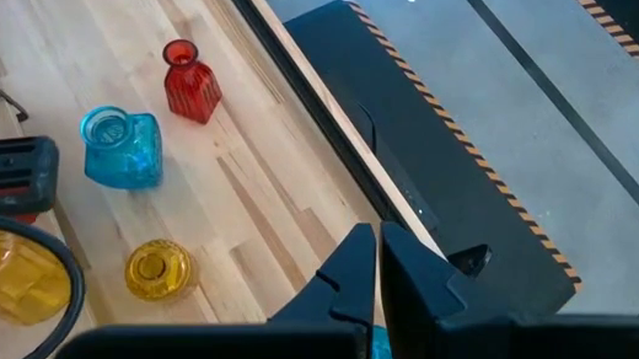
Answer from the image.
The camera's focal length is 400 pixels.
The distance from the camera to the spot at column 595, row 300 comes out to 143.3 cm.
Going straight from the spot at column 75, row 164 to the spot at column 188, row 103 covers 15.4 cm.
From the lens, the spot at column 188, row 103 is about 49.5 cm away.
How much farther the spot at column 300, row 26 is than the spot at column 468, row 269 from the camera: 113.4 cm.
